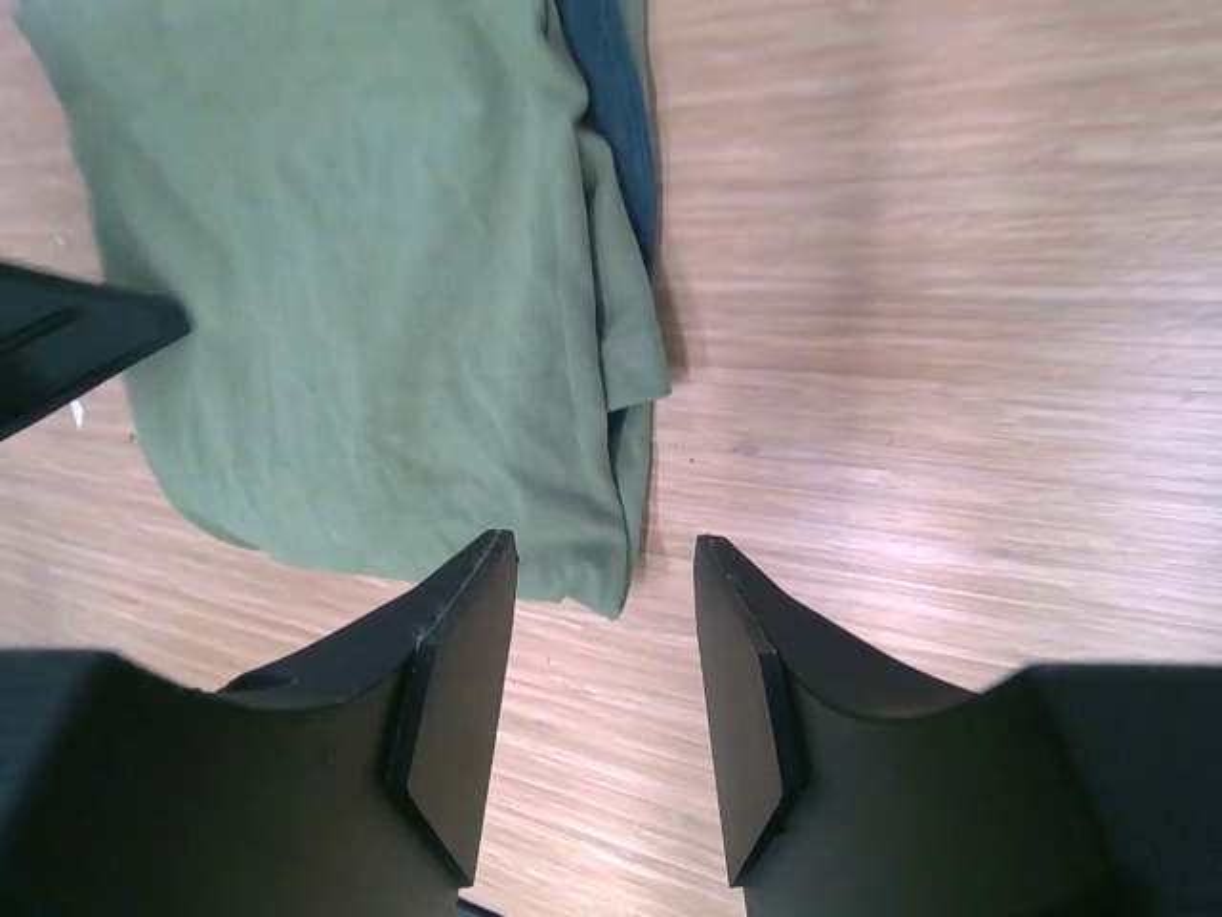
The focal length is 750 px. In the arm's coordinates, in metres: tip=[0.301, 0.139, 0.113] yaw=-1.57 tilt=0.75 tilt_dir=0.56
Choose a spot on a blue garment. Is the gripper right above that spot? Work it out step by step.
Blue garment: at (596, 33)
Spot straight below the gripper: (749, 440)
Error right in the image ≈ -0.049 m
Error up in the image ≈ 0.121 m
Image right, in the arm's axes = (cos(yaw), sin(yaw)) = (cos(-1.57), sin(-1.57)) = (0.001, -1.000)
Image up, in the arm's axes = (-sin(yaw), cos(yaw)) = (1.000, 0.001)
Move = error right · image right + error up · image up = -0.049 · (0.001, -1.000) + 0.121 · (1.000, 0.001) = (0.121, 0.049) m
New position = tip + move = (0.301, 0.139) + (0.121, 0.049) = (0.422, 0.188) m
Length of the move = √(0.121² + 0.049²) = 0.131 m
Lined up (within 0.02 m)? 0.131 ≥ 0.02, so no
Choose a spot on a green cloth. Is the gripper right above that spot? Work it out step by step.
Green cloth: at (375, 205)
Spot straight below the gripper: (749, 440)
Error right in the image ≈ -0.119 m
Error up in the image ≈ 0.073 m
Image right, in the arm's axes = (cos(yaw), sin(yaw)) = (cos(-1.57), sin(-1.57)) = (0.001, -1.000)
Image up, in the arm's axes = (-sin(yaw), cos(yaw)) = (1.000, 0.001)
Move = error right · image right + error up · image up = -0.119 · (0.001, -1.000) + 0.073 · (1.000, 0.001) = (0.073, 0.119) m
New position = tip + move = (0.301, 0.139) + (0.073, 0.119) = (0.374, 0.258) m
Length of the move = √(0.073² + 0.119²) = 0.140 m
Lined up (within 0.02 m)? 0.140 ≥ 0.02, so no
